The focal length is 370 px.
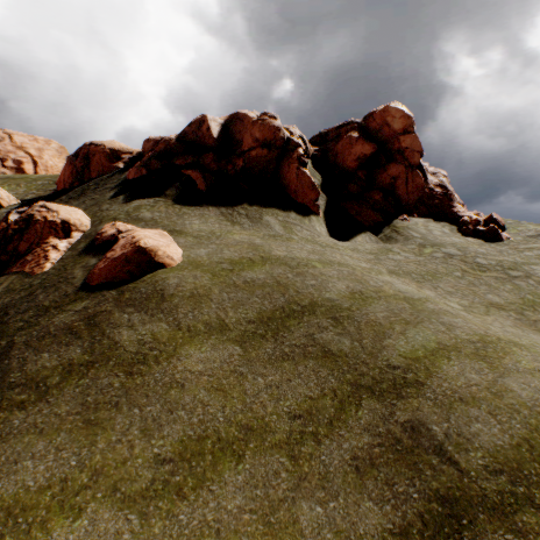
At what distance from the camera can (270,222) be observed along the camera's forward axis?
1935cm

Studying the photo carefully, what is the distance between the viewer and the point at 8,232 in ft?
56.0

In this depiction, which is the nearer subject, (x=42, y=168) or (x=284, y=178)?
(x=284, y=178)

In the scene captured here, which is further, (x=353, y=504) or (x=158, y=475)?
(x=158, y=475)

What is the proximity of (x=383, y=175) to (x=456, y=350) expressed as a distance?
19.1 m

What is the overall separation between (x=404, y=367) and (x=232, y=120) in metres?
18.9

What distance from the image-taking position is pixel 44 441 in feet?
25.9

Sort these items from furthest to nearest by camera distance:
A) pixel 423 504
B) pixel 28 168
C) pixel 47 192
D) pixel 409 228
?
pixel 28 168 → pixel 47 192 → pixel 409 228 → pixel 423 504

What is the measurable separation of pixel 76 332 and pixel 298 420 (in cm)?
678

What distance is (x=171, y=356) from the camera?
32.5 feet

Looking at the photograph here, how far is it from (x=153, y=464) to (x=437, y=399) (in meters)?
6.57

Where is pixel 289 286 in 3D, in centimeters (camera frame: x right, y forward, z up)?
(71, 1293, -60)

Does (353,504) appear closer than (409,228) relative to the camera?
Yes

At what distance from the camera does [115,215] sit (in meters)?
18.1

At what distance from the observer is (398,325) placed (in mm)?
11170

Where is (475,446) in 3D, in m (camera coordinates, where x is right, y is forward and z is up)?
(4.40, 7.46, -3.76)

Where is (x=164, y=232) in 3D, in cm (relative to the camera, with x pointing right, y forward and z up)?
(-439, 1618, 156)

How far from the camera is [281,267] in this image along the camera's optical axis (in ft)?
46.5

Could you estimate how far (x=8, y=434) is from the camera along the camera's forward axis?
8091 millimetres

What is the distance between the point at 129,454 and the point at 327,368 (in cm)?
512

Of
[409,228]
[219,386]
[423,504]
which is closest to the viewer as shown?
[423,504]

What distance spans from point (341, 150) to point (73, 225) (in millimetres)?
18757

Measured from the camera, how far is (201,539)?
6.37 meters
